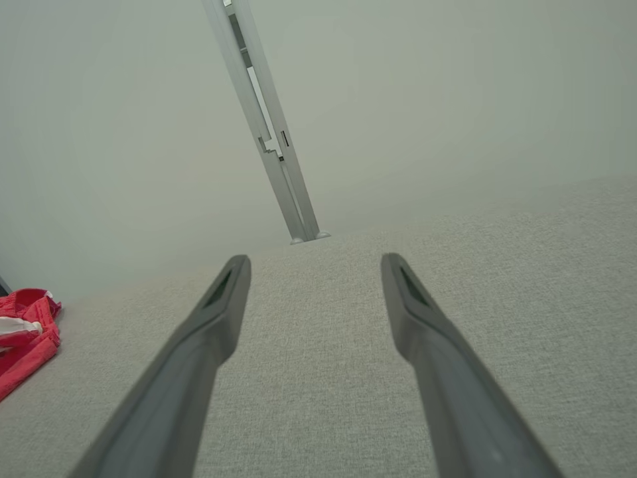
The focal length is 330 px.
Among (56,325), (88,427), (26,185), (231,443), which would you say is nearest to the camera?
(231,443)

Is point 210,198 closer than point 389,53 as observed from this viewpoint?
No

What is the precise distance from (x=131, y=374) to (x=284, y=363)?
0.570 feet

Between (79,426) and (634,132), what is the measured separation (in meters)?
0.991

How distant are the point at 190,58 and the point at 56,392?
63.2 cm

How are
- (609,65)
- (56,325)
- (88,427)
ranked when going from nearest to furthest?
(88,427)
(56,325)
(609,65)

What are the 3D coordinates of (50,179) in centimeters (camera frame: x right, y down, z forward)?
(-69.8, -15.5, 80.9)

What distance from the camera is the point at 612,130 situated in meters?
0.648

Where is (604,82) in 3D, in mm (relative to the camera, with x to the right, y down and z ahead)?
(535, -292, 614)

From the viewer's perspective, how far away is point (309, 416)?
238 mm

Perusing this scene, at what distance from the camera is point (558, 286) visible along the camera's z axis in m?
0.281

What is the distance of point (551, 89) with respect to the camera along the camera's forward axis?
629mm

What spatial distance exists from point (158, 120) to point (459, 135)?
2.141 ft

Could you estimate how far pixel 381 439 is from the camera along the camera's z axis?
0.698 feet

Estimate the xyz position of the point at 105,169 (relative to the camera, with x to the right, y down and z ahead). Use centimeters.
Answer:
(-52.8, -17.2, 78.6)

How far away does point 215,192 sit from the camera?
78.7cm

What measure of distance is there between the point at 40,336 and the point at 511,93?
88.4 centimetres

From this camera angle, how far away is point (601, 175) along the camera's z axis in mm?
687

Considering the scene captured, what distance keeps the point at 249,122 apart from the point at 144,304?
439 mm

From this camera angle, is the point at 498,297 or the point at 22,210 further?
the point at 22,210

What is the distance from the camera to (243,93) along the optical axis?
2.245 ft

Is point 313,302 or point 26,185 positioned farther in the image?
point 26,185

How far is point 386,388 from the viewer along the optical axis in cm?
24.1
